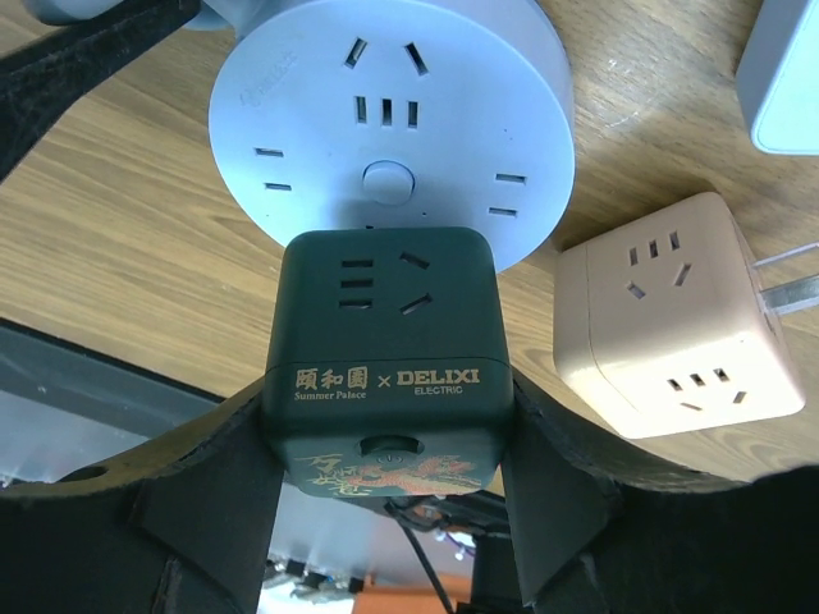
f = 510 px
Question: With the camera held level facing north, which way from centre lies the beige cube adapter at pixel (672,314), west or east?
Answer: east

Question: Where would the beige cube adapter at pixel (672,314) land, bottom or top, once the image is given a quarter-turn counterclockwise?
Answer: top

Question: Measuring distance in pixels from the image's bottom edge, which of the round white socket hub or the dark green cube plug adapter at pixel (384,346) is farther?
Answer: the round white socket hub

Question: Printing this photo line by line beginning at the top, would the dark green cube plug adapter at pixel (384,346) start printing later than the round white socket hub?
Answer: yes

